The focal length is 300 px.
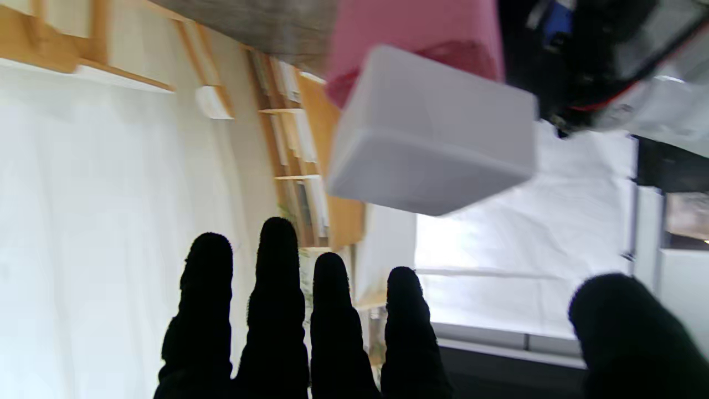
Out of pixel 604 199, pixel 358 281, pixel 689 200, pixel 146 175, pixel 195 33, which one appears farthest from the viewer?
pixel 689 200

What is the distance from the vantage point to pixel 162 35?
1.244 ft

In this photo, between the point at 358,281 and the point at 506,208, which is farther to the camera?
the point at 506,208

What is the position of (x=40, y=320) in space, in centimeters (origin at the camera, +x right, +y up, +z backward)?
(-24.1, -9.3, -23.3)

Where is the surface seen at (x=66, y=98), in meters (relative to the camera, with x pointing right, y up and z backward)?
(-0.265, 0.097, -0.281)

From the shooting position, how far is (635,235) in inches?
61.83

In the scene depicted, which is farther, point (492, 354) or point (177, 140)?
point (492, 354)

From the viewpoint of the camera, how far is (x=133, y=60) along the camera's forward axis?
1.119 feet

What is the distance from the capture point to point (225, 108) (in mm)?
426

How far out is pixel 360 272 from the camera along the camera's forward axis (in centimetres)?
69.3

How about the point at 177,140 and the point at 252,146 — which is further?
the point at 252,146

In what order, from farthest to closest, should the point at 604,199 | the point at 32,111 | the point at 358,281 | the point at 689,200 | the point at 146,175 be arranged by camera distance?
the point at 689,200, the point at 604,199, the point at 358,281, the point at 146,175, the point at 32,111

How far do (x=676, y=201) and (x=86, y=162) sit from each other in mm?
4217

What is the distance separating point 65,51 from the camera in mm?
289

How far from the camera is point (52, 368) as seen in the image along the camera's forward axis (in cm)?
23.2

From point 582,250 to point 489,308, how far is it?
0.588 meters

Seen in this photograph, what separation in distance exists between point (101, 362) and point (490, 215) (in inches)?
72.78

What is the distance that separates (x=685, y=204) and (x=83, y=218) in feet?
13.984

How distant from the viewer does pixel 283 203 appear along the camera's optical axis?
459mm

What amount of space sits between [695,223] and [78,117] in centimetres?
432.3

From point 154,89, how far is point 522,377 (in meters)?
4.014

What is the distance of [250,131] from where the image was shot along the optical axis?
1.474 feet

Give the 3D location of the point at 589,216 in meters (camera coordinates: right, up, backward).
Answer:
(1.310, -0.082, -1.623)
